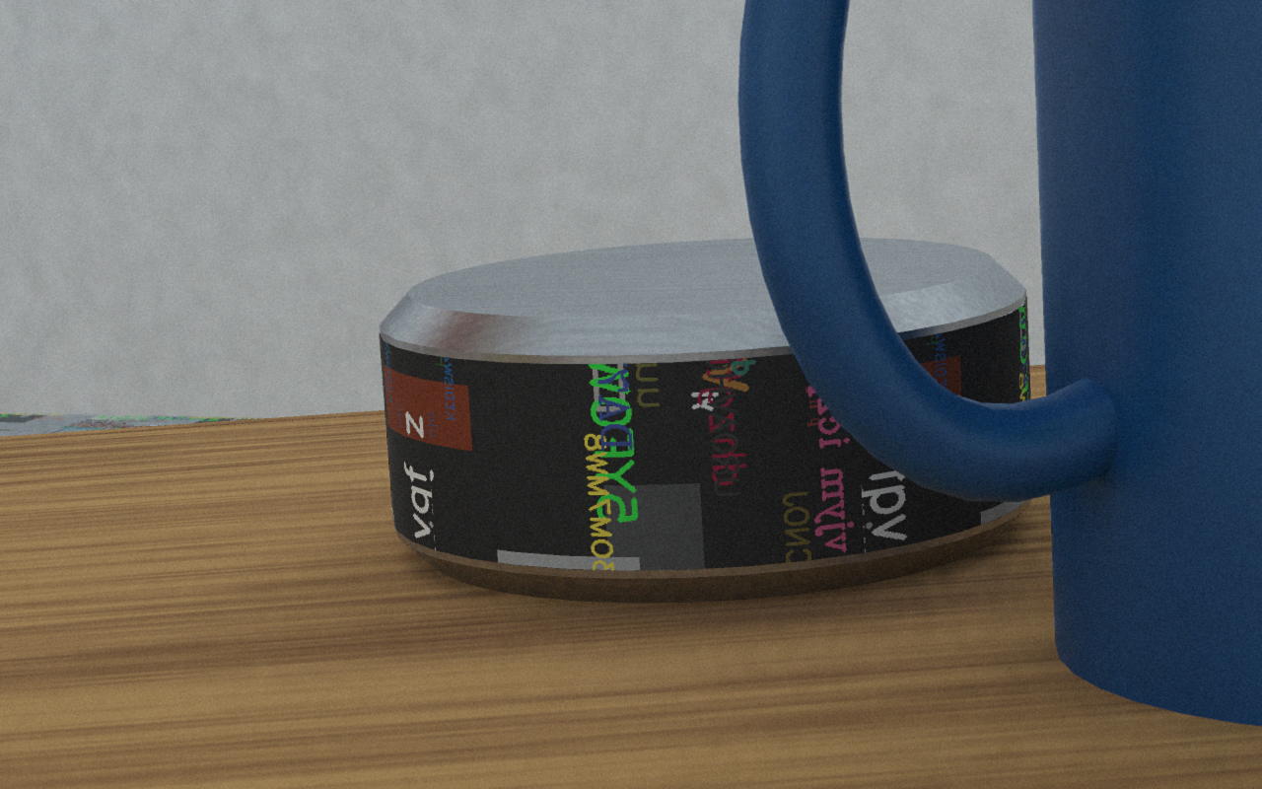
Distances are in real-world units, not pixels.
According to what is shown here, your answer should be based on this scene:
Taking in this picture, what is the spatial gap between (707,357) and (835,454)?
2.0 centimetres

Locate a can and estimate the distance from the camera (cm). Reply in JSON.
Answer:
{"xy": [673, 424], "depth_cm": 33.7}

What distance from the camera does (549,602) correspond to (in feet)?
1.145

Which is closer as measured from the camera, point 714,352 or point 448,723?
point 448,723

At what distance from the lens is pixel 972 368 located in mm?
351

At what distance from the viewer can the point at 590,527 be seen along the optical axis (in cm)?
34.2

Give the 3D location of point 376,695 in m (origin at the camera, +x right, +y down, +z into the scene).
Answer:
(-0.028, 0.033, 0.311)

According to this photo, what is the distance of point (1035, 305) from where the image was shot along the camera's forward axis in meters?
3.793

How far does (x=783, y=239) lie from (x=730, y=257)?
11.8 cm

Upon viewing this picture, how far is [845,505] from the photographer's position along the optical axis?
0.341 meters

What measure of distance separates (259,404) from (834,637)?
4.468m

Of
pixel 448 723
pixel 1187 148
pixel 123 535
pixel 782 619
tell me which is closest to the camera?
pixel 1187 148

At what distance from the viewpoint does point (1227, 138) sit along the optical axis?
272mm

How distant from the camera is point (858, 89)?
3910 mm

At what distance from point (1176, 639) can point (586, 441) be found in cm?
8.3

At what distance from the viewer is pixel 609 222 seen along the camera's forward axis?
4.219 metres

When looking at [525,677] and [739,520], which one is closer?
[525,677]

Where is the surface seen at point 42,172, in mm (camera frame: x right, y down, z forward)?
(-1027, -388, 4986)
